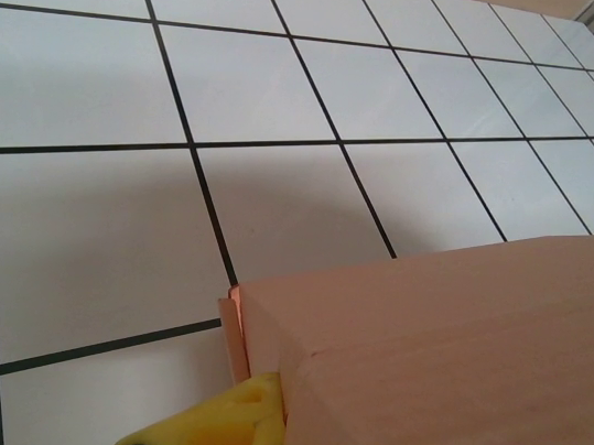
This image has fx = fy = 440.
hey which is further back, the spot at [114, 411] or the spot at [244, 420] spot at [114, 411]
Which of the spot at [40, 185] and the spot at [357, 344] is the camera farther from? spot at [40, 185]
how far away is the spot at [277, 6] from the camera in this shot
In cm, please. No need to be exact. 34
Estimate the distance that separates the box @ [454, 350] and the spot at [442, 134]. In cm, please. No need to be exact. 29
